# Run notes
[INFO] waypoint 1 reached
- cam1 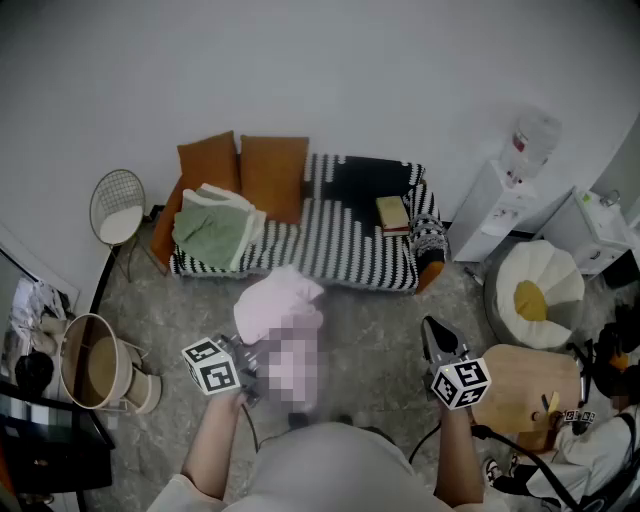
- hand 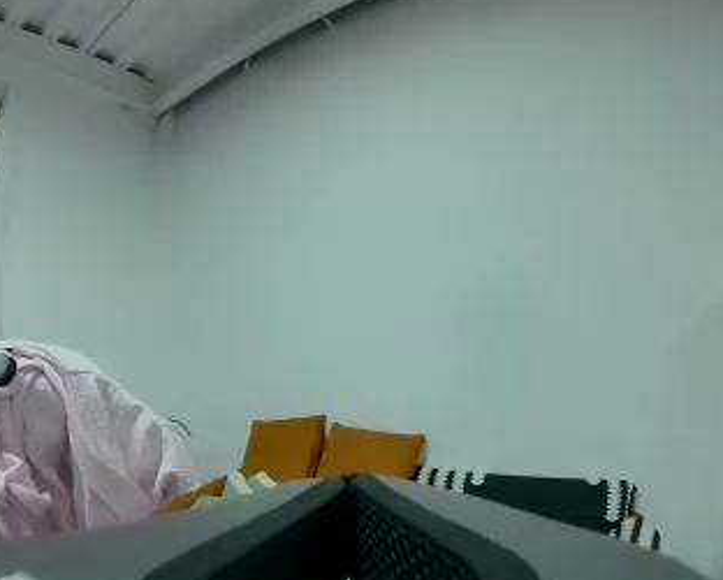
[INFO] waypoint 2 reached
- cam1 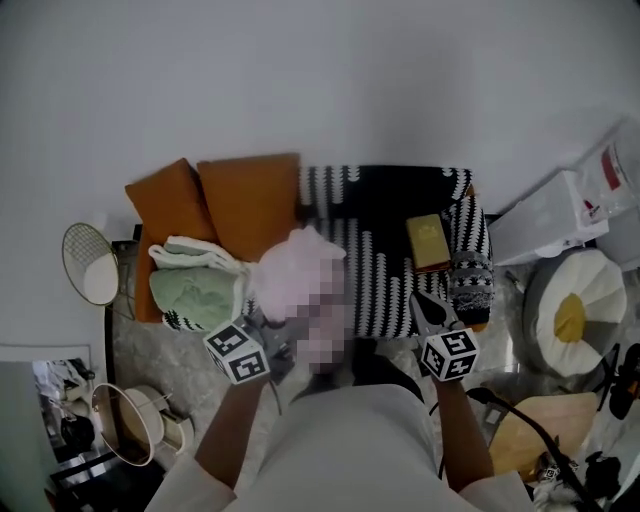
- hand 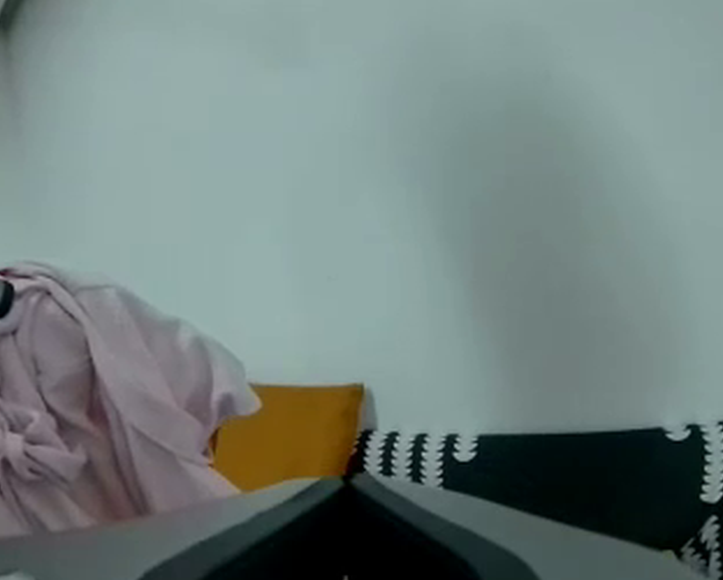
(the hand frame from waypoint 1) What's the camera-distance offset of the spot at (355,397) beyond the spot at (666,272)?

That's about 0.50 m.

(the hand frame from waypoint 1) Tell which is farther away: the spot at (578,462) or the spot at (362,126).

The spot at (362,126) lies farther out.

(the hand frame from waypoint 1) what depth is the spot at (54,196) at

About 1.56 m.

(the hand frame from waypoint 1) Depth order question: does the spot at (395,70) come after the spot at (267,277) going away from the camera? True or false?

False

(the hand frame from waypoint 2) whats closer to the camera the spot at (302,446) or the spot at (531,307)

It looks like the spot at (531,307) is nearer.

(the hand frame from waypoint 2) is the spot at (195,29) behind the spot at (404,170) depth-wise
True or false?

True

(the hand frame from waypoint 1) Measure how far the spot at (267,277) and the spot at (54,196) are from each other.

About 1.35 m apart.

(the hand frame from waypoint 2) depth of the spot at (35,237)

Roughly 1.34 m.

